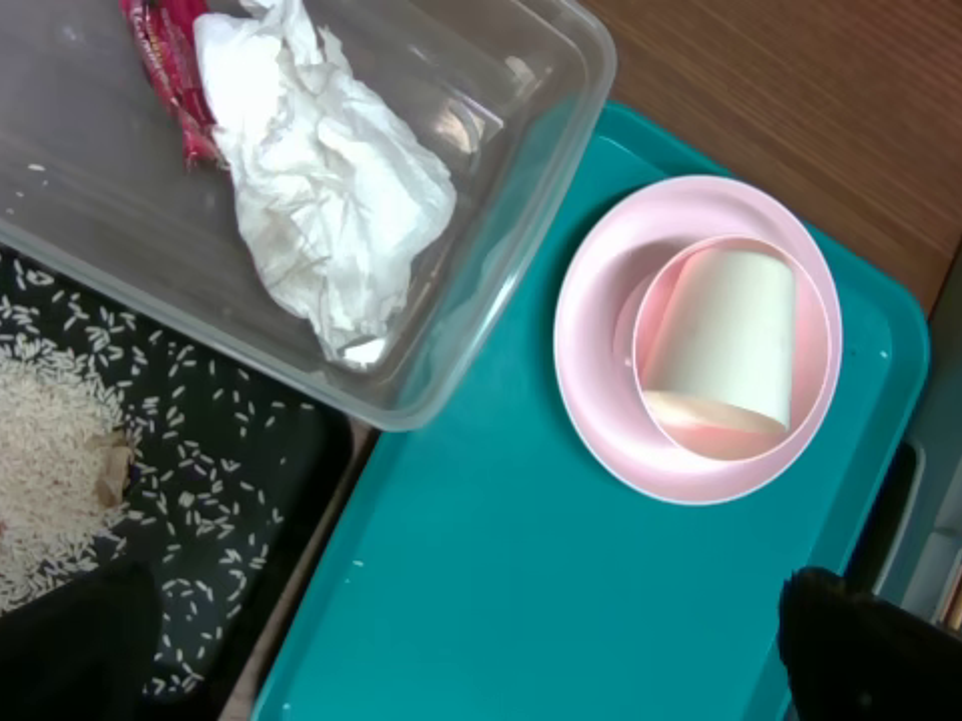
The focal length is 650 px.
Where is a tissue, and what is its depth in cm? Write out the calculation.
Location: (343, 189)
Edges: (194, 37), (408, 289)
Apparent size = √((408 − 194)² + (289 − 37)²) = 331 px
Real size ≈ 14.3 cm
Depth = focal length × real size / apparent size = 650 × 14.3 / 331 = 28.1 cm
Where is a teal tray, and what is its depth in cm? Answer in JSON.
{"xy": [526, 593], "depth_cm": 37.1}
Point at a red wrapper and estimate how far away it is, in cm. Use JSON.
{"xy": [175, 33], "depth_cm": 27.2}
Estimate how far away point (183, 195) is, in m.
0.32
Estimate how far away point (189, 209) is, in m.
0.32
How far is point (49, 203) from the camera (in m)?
0.30
